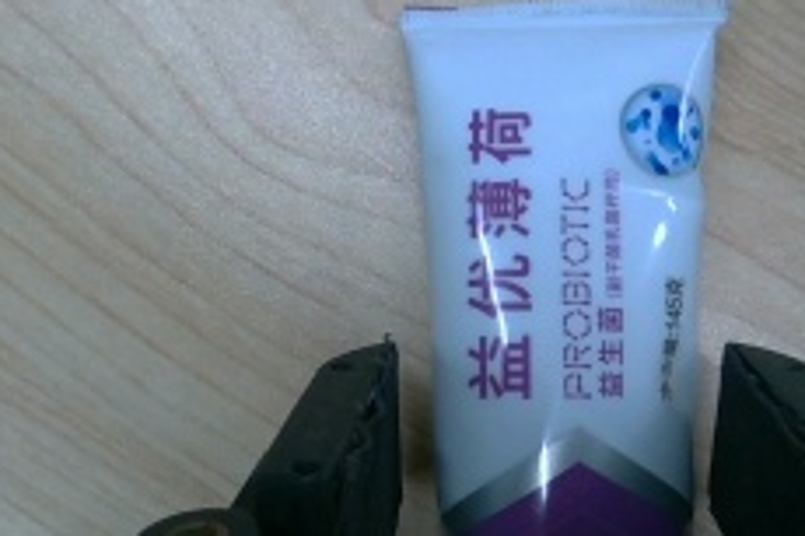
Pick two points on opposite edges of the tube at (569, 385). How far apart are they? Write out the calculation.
Physical span ~ 3.1 cm
Endpoints: (435, 385), (694, 385)
Apparent span = 694 - 435 = 259 px
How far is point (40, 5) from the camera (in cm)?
11.5
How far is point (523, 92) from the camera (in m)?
0.104
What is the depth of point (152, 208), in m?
0.115
